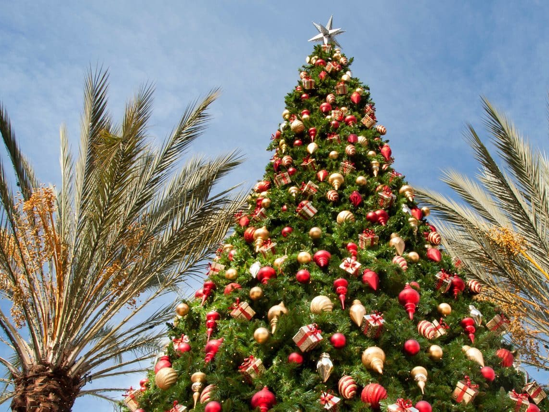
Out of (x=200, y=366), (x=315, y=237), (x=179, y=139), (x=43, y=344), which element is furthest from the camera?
(x=179, y=139)

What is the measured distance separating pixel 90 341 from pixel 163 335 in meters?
0.78

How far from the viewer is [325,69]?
26.8 feet

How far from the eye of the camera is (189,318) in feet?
16.8

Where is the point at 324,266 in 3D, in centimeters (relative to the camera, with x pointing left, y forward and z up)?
(-42, 482, -50)

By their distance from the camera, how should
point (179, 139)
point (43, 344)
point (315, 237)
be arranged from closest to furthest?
point (315, 237), point (43, 344), point (179, 139)

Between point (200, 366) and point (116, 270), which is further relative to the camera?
point (116, 270)

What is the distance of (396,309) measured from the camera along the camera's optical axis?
443cm

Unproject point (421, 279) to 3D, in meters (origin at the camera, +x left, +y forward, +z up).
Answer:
(-1.28, 4.97, -0.64)

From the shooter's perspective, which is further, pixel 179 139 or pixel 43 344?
pixel 179 139

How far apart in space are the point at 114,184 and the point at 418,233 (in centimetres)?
337

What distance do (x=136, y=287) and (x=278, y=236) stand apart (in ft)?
7.58

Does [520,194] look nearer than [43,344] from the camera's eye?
No

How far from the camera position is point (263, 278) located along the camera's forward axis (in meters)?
4.71

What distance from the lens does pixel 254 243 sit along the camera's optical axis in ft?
18.2

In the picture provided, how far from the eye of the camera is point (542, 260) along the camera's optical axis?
284 inches

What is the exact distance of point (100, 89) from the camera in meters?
8.17

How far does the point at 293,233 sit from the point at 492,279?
3.32 meters

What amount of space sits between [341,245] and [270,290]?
84 centimetres

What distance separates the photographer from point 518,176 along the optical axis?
25.5 feet

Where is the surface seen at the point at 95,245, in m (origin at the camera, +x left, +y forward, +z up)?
(1.95, 6.67, -0.43)

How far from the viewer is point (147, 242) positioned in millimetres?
7251

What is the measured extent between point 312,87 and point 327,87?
0.21 meters
